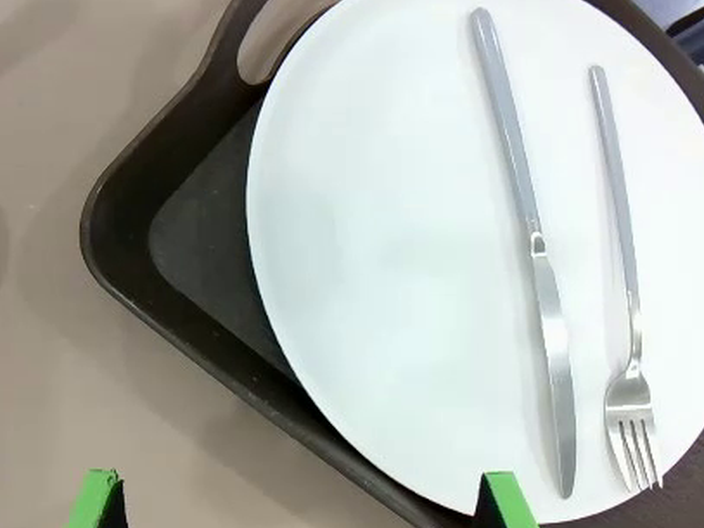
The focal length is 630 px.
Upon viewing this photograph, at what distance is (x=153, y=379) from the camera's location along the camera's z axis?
0.755ft

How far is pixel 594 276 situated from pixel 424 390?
3.91 inches

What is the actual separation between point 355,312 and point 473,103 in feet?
0.36

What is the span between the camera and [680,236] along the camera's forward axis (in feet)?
0.95

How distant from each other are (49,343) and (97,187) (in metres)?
0.07

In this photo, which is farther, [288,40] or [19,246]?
[288,40]

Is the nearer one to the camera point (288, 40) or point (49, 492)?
point (49, 492)

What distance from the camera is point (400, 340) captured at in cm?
23.9

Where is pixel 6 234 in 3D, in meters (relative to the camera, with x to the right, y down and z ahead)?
(-0.138, -0.014, 0.226)

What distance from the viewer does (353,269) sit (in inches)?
9.38

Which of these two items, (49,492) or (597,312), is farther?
(597,312)

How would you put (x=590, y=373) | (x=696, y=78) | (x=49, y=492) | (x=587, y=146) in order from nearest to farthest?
1. (x=49, y=492)
2. (x=590, y=373)
3. (x=587, y=146)
4. (x=696, y=78)

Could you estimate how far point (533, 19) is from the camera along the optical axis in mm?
290

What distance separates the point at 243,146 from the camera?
25.7 centimetres

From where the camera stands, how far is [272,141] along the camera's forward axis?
0.767 ft

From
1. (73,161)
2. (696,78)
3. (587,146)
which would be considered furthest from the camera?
(696,78)

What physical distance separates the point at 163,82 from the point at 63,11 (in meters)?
0.06

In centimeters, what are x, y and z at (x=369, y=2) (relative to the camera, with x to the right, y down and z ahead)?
(0.8, -11.4, 25.8)

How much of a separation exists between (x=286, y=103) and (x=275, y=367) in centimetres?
10.3

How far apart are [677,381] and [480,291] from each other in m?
0.11

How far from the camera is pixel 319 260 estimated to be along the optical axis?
233 millimetres

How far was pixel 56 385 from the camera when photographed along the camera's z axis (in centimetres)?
21.9

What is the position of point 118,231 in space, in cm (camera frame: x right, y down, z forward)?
(-8.6, -1.3, 22.2)
